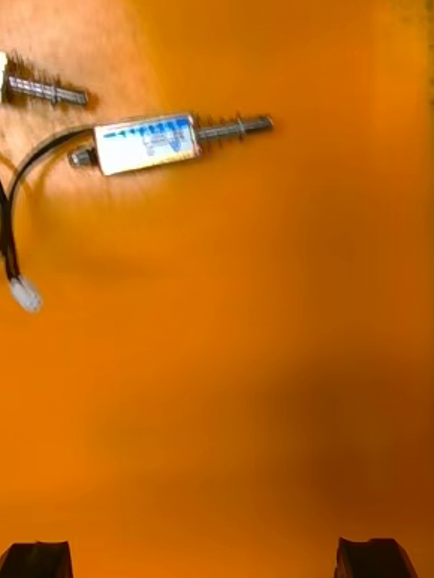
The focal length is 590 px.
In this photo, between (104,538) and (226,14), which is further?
(104,538)

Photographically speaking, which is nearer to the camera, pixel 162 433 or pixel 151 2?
pixel 151 2

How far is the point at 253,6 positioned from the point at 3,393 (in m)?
0.150

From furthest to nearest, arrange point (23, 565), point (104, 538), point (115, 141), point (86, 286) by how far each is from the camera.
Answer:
point (104, 538) > point (86, 286) > point (115, 141) > point (23, 565)

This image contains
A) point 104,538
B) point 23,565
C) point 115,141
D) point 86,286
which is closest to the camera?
point 23,565

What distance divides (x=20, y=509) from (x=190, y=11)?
17.9 centimetres

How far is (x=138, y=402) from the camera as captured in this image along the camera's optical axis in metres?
0.204

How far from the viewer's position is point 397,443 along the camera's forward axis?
0.213 meters

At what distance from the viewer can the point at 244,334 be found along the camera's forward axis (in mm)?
200

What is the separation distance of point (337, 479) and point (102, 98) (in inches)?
6.10

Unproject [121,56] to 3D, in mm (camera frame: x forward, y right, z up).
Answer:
(178, -29, 71)

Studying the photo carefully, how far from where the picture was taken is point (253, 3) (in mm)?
177

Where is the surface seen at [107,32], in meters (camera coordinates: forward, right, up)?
(0.176, -0.033, 0.078)

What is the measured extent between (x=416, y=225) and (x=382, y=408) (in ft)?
0.214

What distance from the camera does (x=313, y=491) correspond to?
0.708ft

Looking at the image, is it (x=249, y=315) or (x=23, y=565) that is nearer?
(x=23, y=565)

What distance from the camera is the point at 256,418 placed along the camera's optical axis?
0.682ft

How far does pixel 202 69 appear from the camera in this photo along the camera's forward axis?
18.0 cm

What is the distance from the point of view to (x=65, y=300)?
0.637 ft

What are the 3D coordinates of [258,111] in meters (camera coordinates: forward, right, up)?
(0.184, 0.013, 0.056)

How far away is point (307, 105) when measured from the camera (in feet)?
0.605

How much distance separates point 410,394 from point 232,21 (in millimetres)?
138

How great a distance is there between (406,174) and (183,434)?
11.6 centimetres
